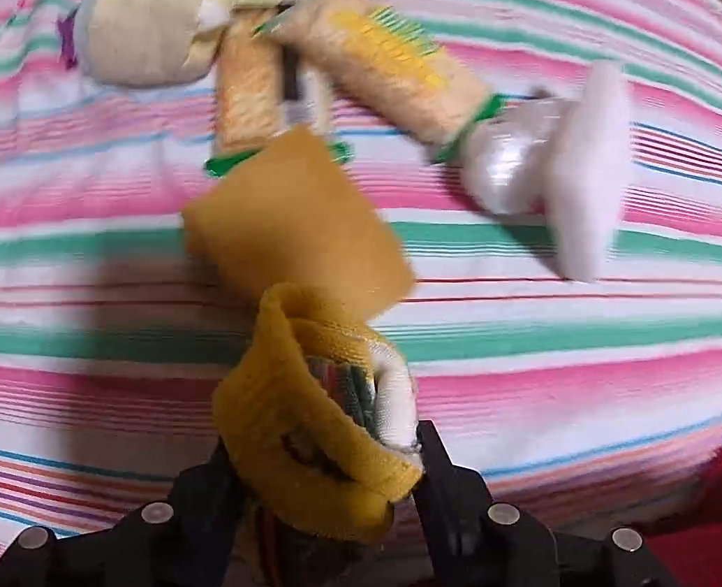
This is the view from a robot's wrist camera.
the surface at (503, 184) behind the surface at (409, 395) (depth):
0.061 meters.
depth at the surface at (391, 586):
0.145 meters.
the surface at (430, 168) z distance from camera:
0.185 meters.
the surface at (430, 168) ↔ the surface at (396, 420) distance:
0.124 meters.
